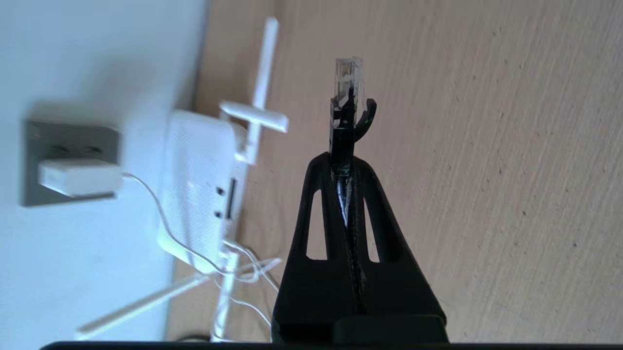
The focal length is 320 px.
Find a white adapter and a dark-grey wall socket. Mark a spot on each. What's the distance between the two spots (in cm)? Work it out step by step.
White adapter: pixel (80, 177), depth ~ 30.6 cm
Dark-grey wall socket: pixel (73, 141), depth ~ 32.3 cm
Difference across the image ~ 4.3 cm
Depth difference = 32.3 - 30.6 = 1.7 cm
Straight-line distance = sqrt(difference across the image**2 + depth difference**2) = sqrt(4.3**2 + 1.7**2) = 4.6 cm
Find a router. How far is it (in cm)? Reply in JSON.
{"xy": [192, 208], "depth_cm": 40.6}
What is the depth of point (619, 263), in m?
0.24
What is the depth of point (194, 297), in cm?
46.5
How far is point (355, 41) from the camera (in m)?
0.32
